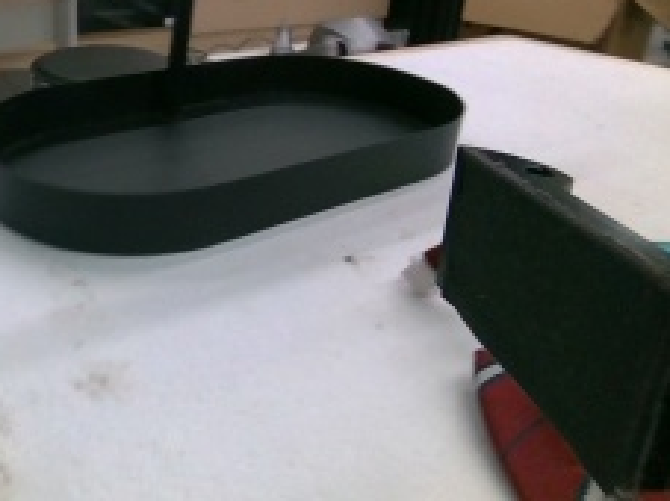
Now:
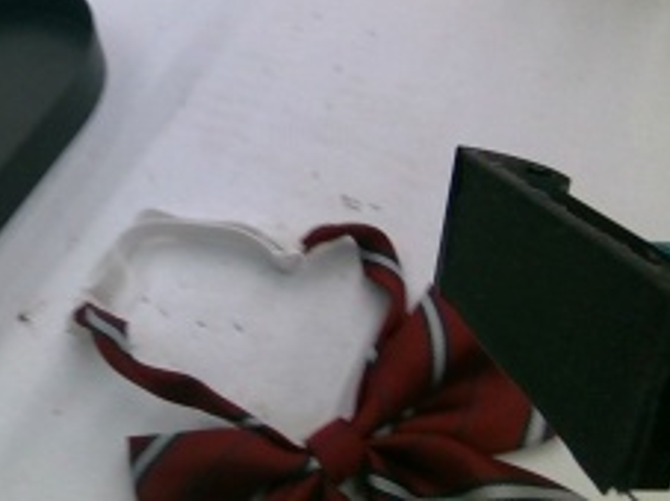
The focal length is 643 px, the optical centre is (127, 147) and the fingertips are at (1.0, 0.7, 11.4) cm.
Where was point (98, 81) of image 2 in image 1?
[446, 158]
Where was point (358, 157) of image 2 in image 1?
out of view
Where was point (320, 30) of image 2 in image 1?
out of view
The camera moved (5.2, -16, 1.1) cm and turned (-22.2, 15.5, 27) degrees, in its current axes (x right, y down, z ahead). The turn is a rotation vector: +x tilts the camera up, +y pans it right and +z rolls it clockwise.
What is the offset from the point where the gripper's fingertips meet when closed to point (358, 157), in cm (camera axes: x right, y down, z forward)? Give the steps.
Same point in image 1: out of view, so can't triangulate
Estimated depth ≈ 28.6 cm
Right of the camera = (x − centre x) × depth / focal length = (358 − 127) × 28.6 / 643 = 10.3 cm
Down from the camera = (y − centre y) × depth / focal length = (157 − 147) × 28.6 / 643 = 0.4 cm
From the fingertips = (right, down, depth) − fingertips = (10.3, 0.4, 28.6) − (1.0, 0.7, 11.4) = (9.3, -0.3, 17.2) cm
Between the fingers? no
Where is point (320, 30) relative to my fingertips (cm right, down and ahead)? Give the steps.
Same point in image 1: out of view, so can't triangulate
Estimated depth ≈ 34.6 cm
Right of the camera = (x − centre x) × depth / focal length = (320 − 127) × 34.6 / 643 = 10.4 cm
Down from the camera = (y − centre y) × depth / focal length = (30 − 147) × 34.6 / 643 = -6.3 cm
From the fingertips = (right, down, depth) − fingertips = (10.4, -6.3, 34.6) − (1.0, 0.7, 11.4) = (9.4, -7.0, 23.2) cm
Between the fingers? no
